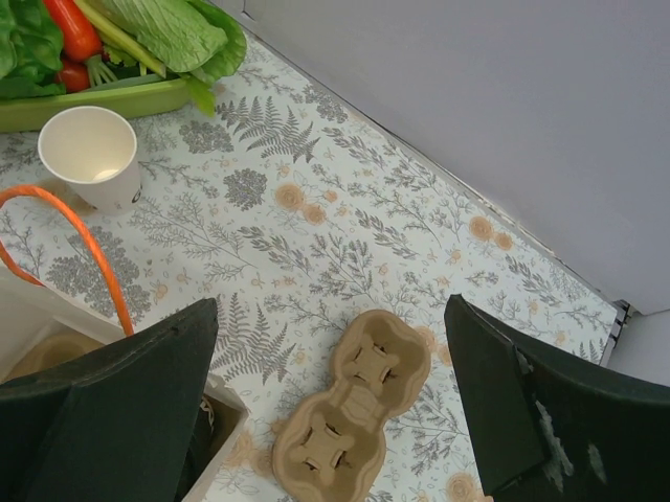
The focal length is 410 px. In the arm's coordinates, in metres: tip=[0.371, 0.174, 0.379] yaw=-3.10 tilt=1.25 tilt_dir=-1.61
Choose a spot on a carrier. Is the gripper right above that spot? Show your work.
Carrier: pixel (359, 403)
Spot straight below the gripper: (263, 380)
Gap right in the picture ≈ 0.099 m
Gap up in the picture ≈ -0.025 m
Picture right, in the arm's axes = (cos(yaw), sin(yaw)) = (cos(-3.10), sin(-3.10)) = (-0.999, -0.042)
Picture up, in the arm's axes = (-sin(yaw), cos(yaw)) = (0.042, -0.999)
Move = gap right * picture right + gap up * picture up = 0.099 * (-0.999, -0.042) + (-0.025) * (0.042, -0.999) = (-0.100, 0.021) m
New position = tip + move = (0.371, 0.174) + (-0.100, 0.021) = (0.271, 0.195) m
Distance to move = sqrt((-0.100)^2 + 0.021^2) = 0.102 m
Lined up (within 0.02 m)? 0.102 >= 0.02, so no
